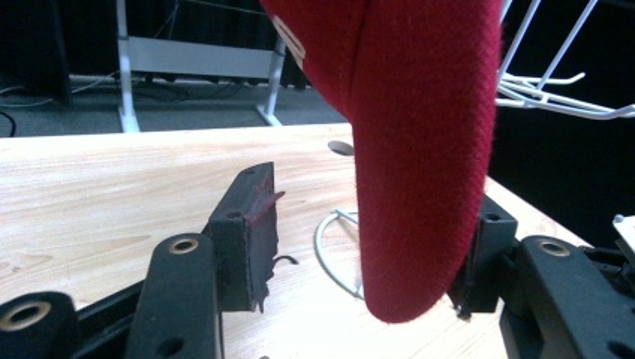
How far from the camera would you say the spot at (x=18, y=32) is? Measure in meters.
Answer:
It's roughly 1.229 m from the lens.
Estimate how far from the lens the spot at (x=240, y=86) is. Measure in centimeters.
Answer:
Roughly 218.9 cm.
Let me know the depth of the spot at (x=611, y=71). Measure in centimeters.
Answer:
That's 97.9 cm.
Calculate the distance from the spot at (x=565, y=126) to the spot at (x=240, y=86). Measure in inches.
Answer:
The distance is about 71.2 in.
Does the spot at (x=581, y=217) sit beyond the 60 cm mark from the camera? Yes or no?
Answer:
yes
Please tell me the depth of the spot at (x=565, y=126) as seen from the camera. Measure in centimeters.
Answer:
Close to 104.9 cm.
